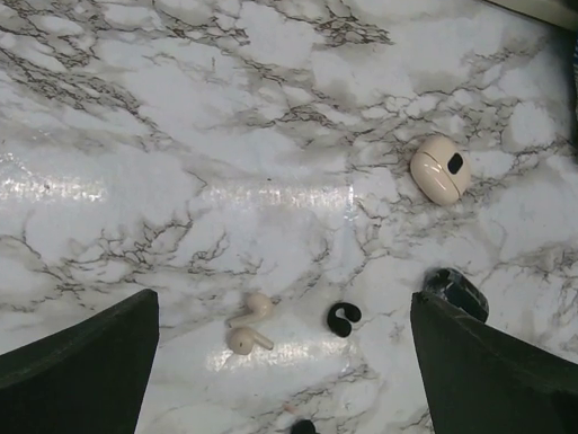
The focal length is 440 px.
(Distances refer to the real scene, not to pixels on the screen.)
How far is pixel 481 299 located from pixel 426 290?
48 millimetres

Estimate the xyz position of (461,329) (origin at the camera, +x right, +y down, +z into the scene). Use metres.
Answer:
(0.040, 0.026, 0.100)

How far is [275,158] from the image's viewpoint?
1.041ft

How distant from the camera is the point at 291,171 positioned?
0.32 meters

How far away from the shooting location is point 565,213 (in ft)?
1.44

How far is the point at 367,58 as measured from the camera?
0.35 metres

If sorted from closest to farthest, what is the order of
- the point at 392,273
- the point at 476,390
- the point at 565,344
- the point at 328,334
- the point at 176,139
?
the point at 476,390 < the point at 176,139 < the point at 328,334 < the point at 392,273 < the point at 565,344

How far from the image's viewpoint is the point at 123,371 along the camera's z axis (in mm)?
118

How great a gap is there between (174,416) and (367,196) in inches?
8.28

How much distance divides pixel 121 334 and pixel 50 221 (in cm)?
17.4

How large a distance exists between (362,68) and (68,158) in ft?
0.72

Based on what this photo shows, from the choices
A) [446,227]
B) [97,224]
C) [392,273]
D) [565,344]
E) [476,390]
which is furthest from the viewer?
[565,344]

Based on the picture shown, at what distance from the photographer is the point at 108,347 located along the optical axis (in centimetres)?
11.0

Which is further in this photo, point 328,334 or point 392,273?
point 392,273

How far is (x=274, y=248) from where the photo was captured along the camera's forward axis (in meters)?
0.31

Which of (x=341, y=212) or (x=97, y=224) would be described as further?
(x=341, y=212)

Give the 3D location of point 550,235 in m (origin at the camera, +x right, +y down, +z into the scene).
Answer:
(0.262, 0.018, 0.430)

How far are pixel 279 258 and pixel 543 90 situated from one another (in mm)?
322

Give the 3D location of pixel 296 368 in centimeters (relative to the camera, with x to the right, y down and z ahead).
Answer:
(0.6, 11.1, 31.8)

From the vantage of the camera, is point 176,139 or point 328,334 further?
point 328,334

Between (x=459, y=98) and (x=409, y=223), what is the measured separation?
0.12m

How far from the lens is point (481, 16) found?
15.76 inches

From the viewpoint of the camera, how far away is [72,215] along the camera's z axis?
0.870 feet
